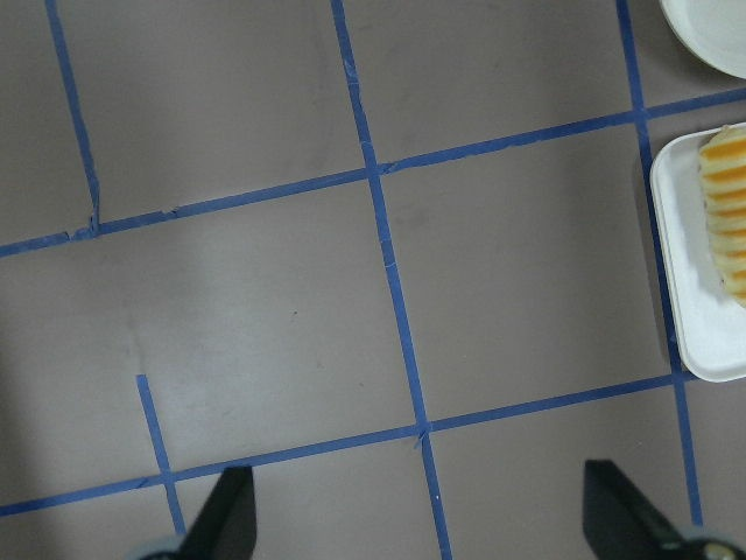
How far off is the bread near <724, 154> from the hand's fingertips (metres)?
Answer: 0.421 metres
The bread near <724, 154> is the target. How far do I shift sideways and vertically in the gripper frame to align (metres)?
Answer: 0.272 metres to the right, 0.134 metres up
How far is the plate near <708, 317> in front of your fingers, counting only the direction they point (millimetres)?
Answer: 327 millimetres
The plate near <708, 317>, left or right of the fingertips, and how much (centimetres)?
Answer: 28.8 centimetres to the right
